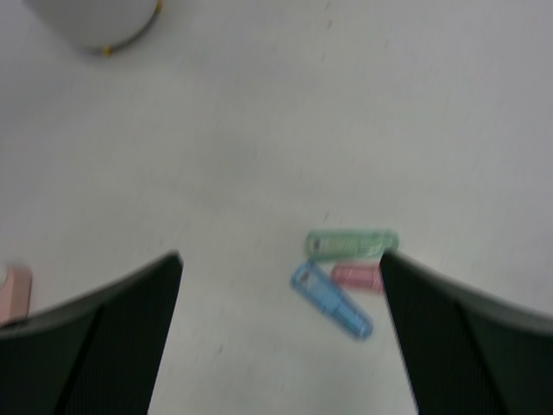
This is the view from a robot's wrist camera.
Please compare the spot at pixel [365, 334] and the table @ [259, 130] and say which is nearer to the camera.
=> Closer: the spot at pixel [365, 334]
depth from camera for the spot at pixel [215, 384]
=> The spot at pixel [215, 384] sits about 0.306 metres away.
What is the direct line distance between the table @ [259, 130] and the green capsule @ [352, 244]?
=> 0.158 metres
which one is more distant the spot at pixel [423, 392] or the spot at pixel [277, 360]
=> The spot at pixel [277, 360] lies farther out.
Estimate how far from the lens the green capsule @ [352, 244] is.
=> Close to 0.311 metres.
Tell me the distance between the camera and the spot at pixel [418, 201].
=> 0.327 metres, roughly.
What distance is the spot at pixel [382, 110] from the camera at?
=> About 0.357 metres.
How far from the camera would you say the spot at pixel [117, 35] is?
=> Looks like 0.391 metres.
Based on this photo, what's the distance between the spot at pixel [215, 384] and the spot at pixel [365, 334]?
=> Around 0.142 metres.
